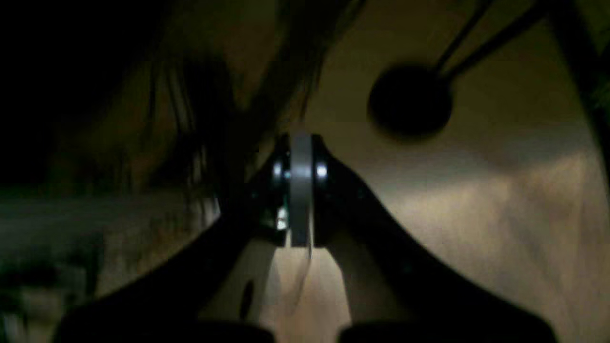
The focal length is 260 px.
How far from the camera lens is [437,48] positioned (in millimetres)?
584

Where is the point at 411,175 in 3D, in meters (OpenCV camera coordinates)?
(0.221, 0.007, 0.549)

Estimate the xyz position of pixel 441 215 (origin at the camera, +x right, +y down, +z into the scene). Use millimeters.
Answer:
(280, 90, 540)

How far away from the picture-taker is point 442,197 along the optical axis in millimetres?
542

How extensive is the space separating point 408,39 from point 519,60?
0.24 metres

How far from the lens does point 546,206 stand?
528 millimetres

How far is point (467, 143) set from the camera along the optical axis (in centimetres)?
54.8

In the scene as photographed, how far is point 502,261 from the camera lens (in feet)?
1.74

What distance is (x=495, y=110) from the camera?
0.56m

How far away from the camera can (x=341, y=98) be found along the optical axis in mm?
575

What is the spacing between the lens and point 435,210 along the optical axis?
0.54 meters

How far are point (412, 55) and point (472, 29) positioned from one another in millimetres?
139

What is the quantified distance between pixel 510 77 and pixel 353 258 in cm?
68.5

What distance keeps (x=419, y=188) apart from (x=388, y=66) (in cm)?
28.1

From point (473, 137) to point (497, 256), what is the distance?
248mm

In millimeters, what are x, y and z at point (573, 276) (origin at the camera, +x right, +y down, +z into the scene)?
(542, 212, 518)

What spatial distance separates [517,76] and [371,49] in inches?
12.49

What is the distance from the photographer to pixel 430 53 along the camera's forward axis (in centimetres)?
58.5
